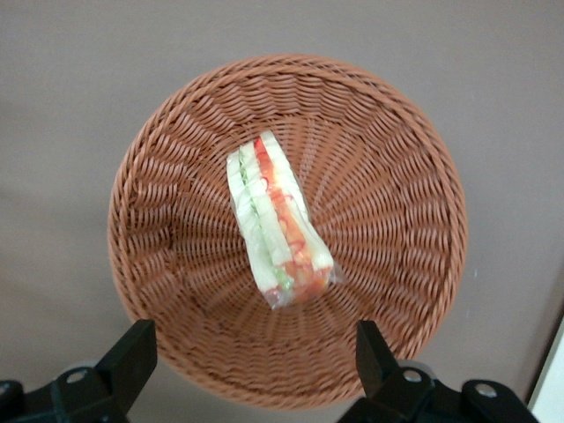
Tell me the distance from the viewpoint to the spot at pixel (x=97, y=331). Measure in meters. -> 0.342 m
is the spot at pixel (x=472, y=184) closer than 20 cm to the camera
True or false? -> false
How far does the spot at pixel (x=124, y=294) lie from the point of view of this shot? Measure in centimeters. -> 28.0 cm
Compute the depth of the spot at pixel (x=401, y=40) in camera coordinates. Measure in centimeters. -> 31.0 cm
